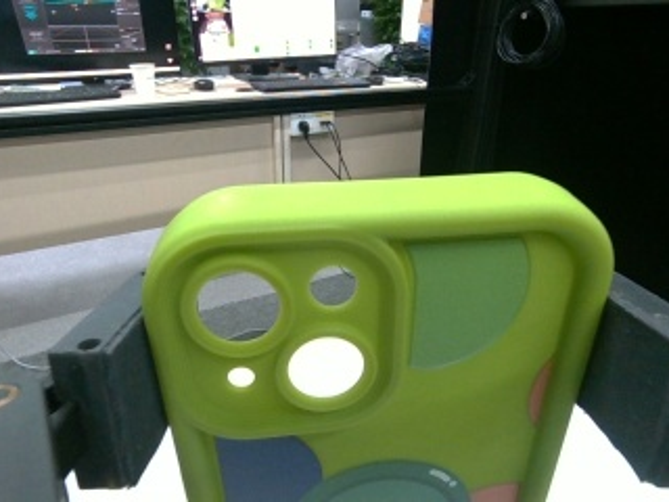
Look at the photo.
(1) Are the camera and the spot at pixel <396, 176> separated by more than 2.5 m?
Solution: No
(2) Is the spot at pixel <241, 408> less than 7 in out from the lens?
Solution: Yes
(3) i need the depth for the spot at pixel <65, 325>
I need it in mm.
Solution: Approximately 1640 mm.
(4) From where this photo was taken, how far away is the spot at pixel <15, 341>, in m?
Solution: I'd say 1.548 m.
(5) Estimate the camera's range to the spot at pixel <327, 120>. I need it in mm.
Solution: About 1626 mm from the camera.
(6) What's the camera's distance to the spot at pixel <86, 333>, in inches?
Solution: Depth: 2.7 in.
